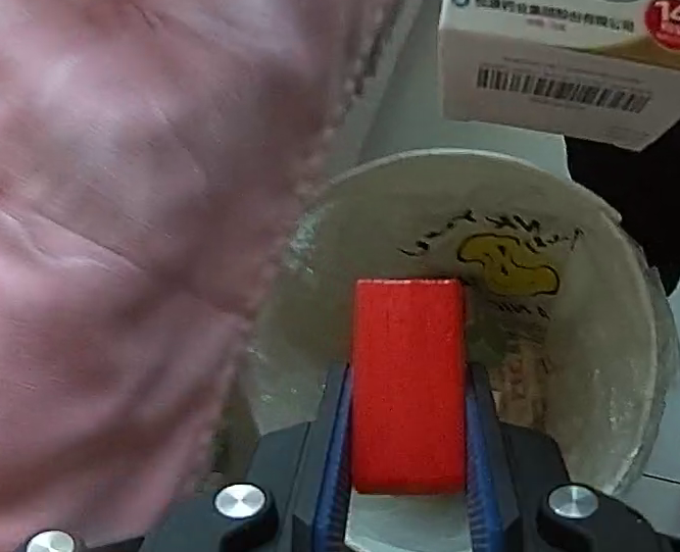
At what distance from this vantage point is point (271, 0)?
200mm

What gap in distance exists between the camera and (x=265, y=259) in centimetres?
24.9

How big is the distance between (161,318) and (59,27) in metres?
0.09

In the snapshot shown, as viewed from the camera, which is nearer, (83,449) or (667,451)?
(83,449)

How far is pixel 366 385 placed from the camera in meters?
0.11

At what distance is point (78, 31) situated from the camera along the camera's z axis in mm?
156

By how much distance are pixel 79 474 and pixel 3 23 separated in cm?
13.1

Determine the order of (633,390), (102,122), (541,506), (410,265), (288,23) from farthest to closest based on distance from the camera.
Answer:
(410,265), (633,390), (288,23), (102,122), (541,506)

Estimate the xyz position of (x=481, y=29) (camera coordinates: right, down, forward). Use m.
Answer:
(0.020, -0.035, 0.082)

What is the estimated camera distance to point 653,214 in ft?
1.35

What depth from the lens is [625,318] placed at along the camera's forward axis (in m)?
0.34

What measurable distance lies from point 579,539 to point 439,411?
39mm

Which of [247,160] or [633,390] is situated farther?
[633,390]

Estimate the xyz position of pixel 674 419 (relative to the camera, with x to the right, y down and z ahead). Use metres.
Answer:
(0.356, 0.163, 0.594)

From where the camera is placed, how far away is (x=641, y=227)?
42.2 centimetres

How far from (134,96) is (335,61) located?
0.10 m

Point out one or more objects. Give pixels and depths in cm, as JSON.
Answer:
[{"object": "red block", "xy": [409, 380], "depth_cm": 10.9}, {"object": "white trash bin", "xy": [620, 266], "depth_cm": 33.8}]

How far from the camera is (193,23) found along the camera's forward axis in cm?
17.7
